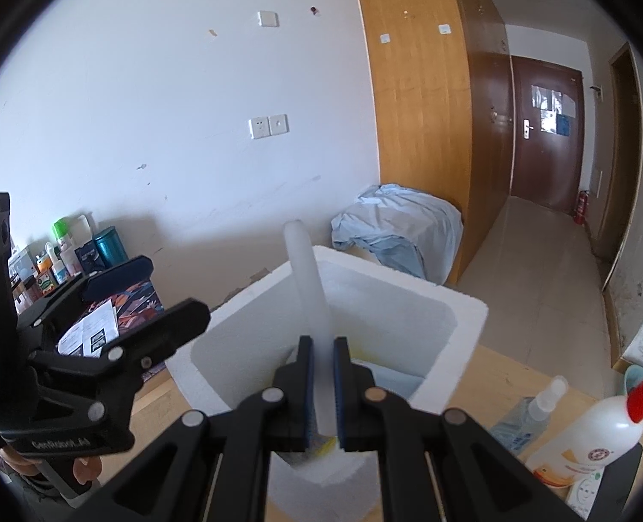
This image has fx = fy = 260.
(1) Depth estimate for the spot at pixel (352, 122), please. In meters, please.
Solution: 1.283
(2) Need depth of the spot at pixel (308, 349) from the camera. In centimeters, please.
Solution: 10.4
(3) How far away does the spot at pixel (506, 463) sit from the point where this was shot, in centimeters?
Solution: 3.9
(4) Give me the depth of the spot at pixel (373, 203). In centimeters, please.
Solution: 143.8
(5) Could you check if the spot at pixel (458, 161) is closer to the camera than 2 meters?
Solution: yep
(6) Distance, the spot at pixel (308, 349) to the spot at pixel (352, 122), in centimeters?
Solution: 143.5
